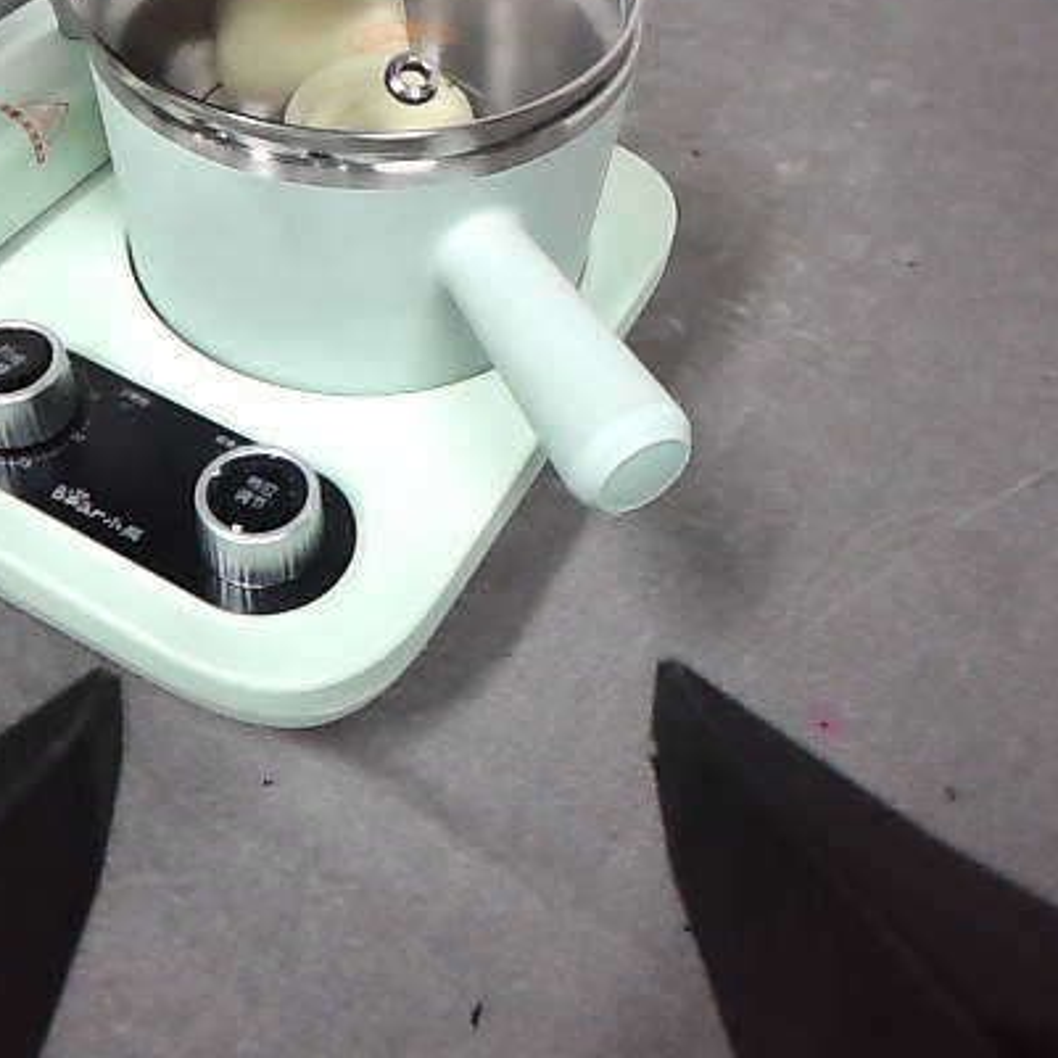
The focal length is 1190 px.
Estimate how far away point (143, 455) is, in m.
0.34
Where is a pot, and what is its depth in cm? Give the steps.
Position in the image: (325, 259)
Endpoints: (127, 212), (607, 164)
Size in the image = sqrt((607 - 127)**2 + (212 - 164)**2) = 482 px
Real size ~ 13.9 cm
Distance = focal length * real size / size in the image = 1190 * 13.9 / 482 = 34.3 cm
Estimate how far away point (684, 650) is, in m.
0.37
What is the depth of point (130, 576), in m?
0.31
